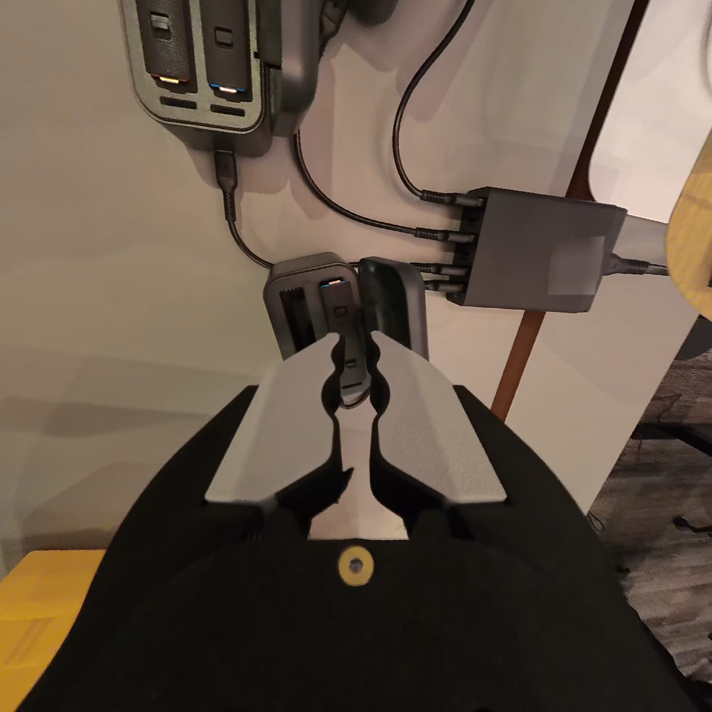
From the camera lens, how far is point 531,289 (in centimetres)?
19.8

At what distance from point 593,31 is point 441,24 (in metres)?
0.09

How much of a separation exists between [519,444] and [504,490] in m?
0.01

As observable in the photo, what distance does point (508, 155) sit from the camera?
0.619 ft

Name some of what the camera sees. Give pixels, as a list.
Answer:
- battery (348, 346)

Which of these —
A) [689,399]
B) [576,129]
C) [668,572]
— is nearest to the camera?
[576,129]

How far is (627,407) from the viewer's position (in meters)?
0.30

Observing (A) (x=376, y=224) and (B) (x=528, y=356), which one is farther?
(B) (x=528, y=356)

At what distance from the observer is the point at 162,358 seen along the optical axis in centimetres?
19.6

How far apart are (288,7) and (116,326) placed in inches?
7.17

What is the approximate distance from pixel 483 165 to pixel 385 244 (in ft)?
0.25

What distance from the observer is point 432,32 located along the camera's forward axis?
0.521 feet

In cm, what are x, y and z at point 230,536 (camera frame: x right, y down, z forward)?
(-2.4, 3.4, 5.7)

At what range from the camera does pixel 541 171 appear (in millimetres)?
196

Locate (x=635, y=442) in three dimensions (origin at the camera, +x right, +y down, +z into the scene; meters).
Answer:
(1.294, 0.403, 1.384)

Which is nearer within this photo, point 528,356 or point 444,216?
point 444,216

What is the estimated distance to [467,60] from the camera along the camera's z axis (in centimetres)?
16.6

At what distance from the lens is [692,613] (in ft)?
7.64
